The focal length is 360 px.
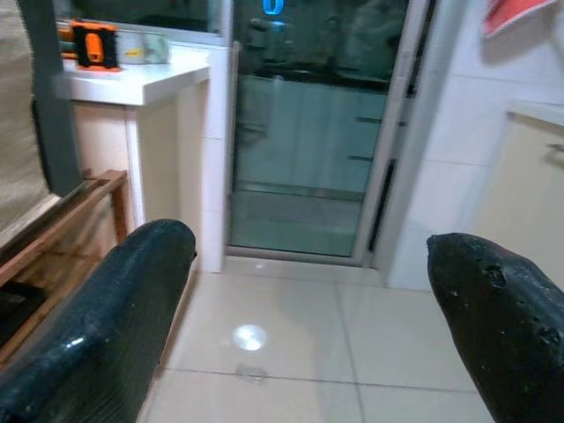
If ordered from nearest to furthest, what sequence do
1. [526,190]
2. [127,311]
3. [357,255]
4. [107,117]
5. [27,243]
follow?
[127,311] < [27,243] < [107,117] < [526,190] < [357,255]

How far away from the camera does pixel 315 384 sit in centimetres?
93.8

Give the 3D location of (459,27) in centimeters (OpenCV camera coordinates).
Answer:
(47.5, -48.8, 96.0)

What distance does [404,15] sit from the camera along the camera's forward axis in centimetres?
108.3

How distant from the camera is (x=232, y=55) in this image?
3.404ft

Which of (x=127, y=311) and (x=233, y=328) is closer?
(x=127, y=311)

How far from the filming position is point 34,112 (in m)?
0.41

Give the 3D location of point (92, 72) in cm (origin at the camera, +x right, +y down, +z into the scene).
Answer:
(-34.3, -24.3, 63.4)

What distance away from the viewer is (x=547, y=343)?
0.06m

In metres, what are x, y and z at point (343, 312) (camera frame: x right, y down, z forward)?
(0.196, 0.345, 1.176)

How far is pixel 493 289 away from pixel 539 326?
0.01 m

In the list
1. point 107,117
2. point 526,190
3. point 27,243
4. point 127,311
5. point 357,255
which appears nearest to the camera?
point 127,311

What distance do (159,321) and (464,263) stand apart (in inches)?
2.75

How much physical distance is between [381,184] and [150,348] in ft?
4.13

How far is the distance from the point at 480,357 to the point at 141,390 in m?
0.07

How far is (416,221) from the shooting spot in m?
1.19

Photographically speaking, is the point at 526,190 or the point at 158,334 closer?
the point at 158,334

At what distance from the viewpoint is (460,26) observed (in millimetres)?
954

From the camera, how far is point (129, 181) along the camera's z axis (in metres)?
0.66

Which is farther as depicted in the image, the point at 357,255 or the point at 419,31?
the point at 357,255

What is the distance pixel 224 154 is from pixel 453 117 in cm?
69.0

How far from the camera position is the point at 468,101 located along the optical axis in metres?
1.02

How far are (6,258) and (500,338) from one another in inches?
18.55
